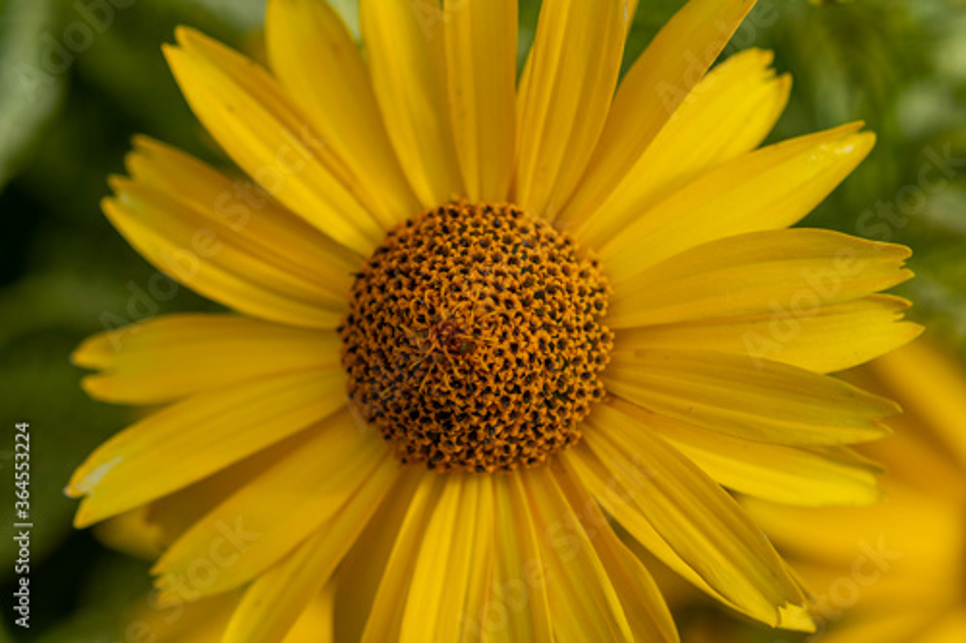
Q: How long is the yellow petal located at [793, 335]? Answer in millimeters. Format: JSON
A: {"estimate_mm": 23}
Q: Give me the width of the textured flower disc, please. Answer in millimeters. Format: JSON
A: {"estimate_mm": 21}
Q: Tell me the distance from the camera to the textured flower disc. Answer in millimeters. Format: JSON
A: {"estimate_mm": 123}
